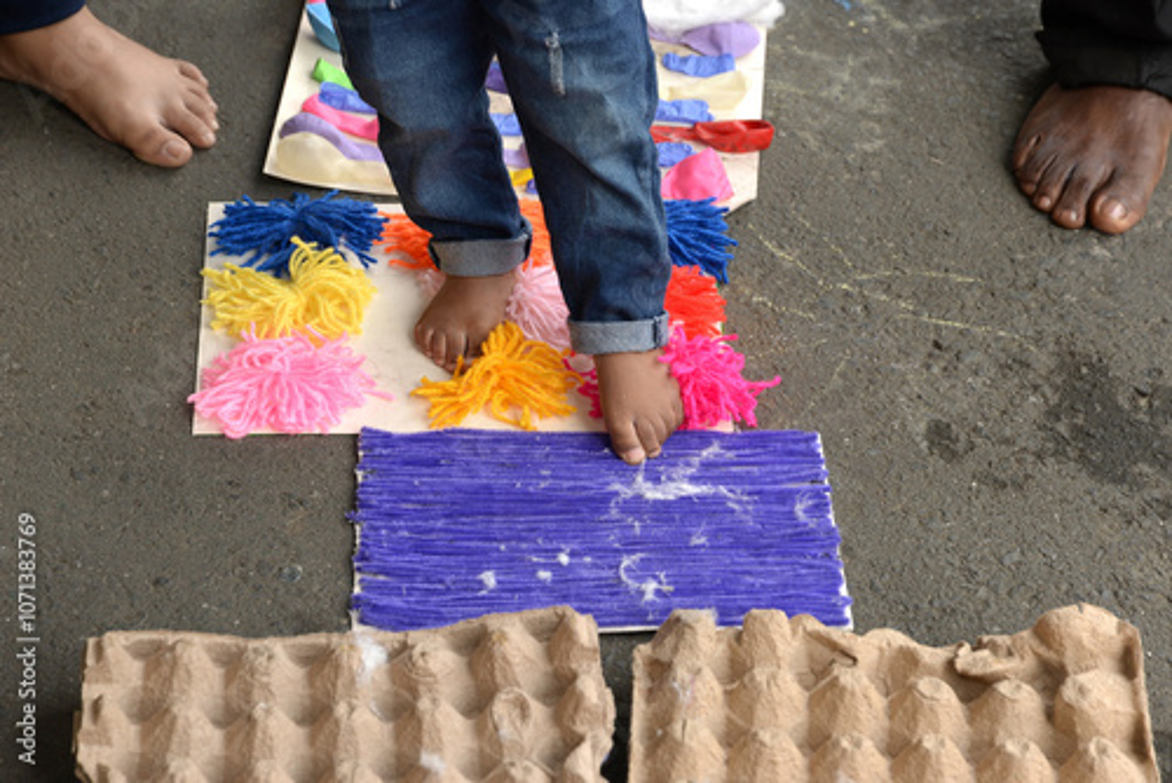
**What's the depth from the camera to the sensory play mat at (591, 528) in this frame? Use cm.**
Its depth is about 109.7 cm.

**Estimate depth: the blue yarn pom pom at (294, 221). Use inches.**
I'd say 48.4 in.

